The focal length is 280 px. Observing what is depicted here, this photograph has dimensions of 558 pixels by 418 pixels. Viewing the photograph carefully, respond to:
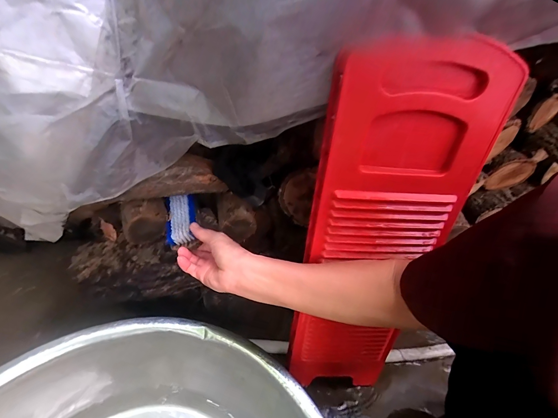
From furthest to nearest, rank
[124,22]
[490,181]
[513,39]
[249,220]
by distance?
[490,181]
[249,220]
[124,22]
[513,39]

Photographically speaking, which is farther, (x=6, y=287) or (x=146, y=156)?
(x=6, y=287)

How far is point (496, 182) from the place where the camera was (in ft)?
2.08

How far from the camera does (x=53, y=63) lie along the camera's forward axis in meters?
0.31

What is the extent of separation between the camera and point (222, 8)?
0.864 ft

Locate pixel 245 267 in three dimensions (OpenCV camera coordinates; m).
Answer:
(-0.045, 0.079, 0.376)

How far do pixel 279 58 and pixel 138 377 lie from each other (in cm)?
63.0

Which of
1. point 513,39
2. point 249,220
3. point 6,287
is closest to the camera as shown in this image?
point 513,39

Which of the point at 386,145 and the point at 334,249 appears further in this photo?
the point at 334,249

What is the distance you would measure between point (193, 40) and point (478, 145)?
343 mm

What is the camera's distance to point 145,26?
0.31 metres

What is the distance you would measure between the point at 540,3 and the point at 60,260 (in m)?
1.01

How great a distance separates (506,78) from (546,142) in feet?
1.33

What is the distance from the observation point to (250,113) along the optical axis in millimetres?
326

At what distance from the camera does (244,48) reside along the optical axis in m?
0.27

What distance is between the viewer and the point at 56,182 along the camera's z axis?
1.114 feet

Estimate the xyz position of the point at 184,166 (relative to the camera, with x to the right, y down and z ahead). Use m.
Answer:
(-0.156, -0.071, 0.456)

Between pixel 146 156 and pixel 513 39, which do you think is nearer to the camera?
pixel 513 39

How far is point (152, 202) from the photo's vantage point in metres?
0.47

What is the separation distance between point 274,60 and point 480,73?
21.4cm

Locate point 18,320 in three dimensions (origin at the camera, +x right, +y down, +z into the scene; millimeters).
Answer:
(-601, 258, 637)

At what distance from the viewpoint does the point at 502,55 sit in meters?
0.28

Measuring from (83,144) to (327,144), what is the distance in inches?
11.68
